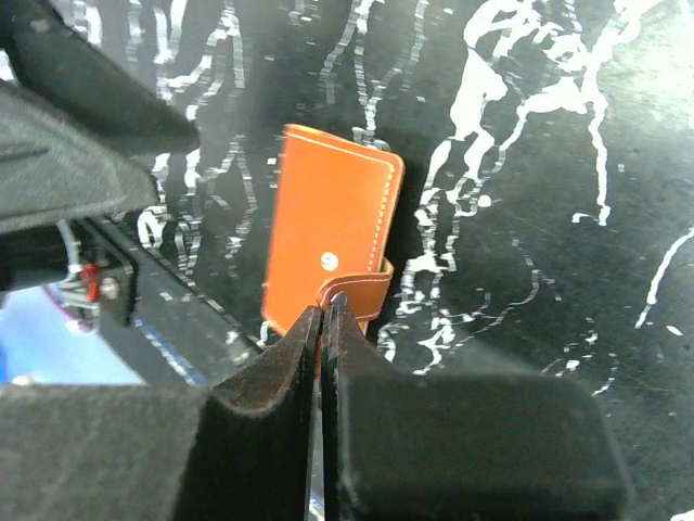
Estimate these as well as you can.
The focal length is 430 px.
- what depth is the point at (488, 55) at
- 6.3 inches
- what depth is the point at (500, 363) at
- 7.2 inches
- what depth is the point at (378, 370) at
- 3.4 inches
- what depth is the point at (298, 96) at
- 8.5 inches
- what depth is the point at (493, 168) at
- 6.6 inches
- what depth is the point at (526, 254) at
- 6.6 inches
